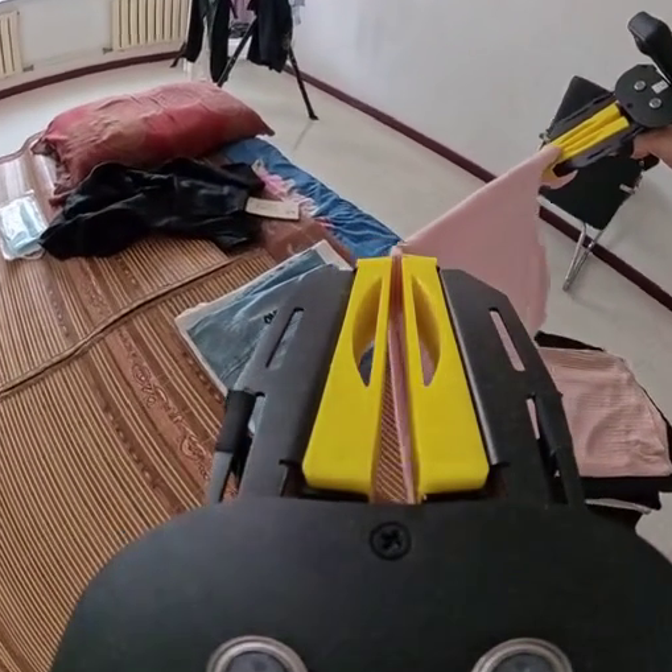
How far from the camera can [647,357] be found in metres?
1.906

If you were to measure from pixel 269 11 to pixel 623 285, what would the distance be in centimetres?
333.6

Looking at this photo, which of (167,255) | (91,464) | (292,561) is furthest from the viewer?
(167,255)

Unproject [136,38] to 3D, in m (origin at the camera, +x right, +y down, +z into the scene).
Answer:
(-2.345, -3.025, 2.918)

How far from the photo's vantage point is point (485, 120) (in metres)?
2.349

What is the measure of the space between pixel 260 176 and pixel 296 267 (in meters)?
0.394

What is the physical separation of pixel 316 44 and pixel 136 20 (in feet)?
6.692

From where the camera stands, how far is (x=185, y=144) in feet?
3.448

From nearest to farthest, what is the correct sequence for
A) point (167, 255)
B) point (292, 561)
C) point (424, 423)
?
point (292, 561) < point (424, 423) < point (167, 255)

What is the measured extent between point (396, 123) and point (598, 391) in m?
2.995

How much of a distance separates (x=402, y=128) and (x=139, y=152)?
2604mm

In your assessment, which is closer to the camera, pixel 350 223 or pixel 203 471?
pixel 203 471

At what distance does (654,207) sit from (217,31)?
3522 mm

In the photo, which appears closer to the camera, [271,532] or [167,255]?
[271,532]

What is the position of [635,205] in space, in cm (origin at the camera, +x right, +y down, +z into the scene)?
(210.2, -83.4, 194.8)

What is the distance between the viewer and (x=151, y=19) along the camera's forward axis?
280.9 cm

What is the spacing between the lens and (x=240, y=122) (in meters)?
1.180

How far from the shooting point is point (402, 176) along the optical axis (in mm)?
2548

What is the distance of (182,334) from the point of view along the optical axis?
30.67 inches

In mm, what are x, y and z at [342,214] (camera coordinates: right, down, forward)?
(14, -338, 1006)

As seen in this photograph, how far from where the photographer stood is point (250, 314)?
79.4 cm

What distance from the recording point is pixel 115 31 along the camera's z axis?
2704 millimetres

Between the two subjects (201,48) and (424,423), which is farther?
(201,48)
